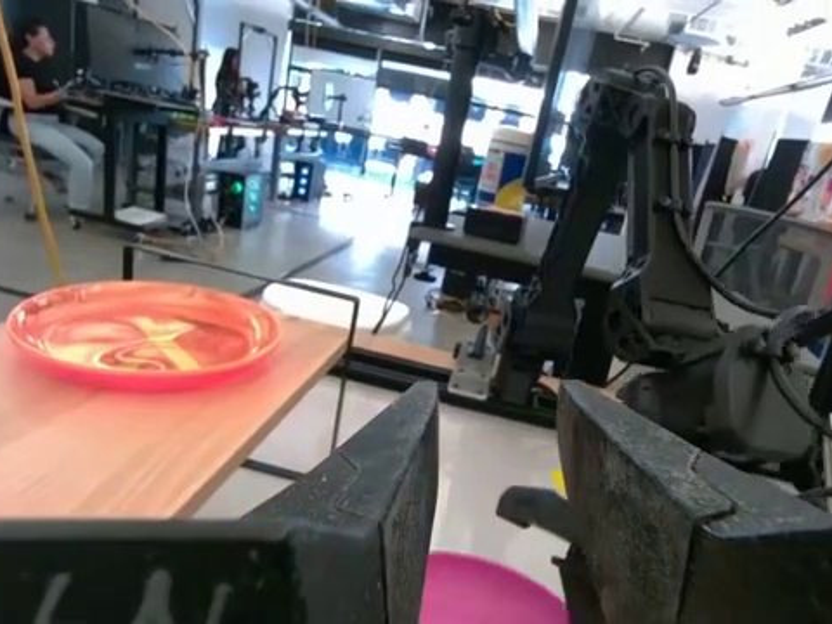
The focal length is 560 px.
fingertips to the salmon-pink plate @ column 122, row 335 along approach axis: 24.8 centimeters
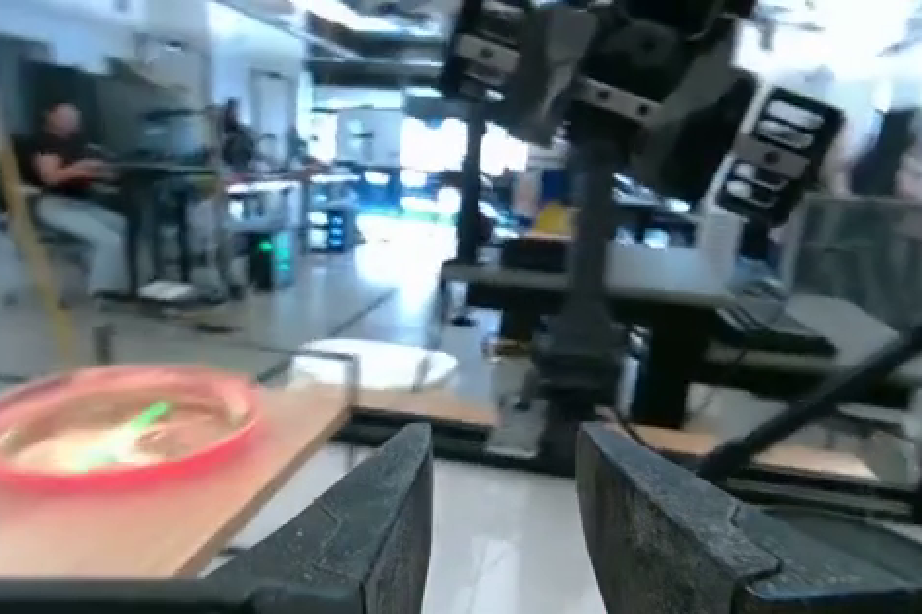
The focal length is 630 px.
fingertips to the salmon-pink plate @ column 127, row 423 along approach axis: 24.9 centimeters
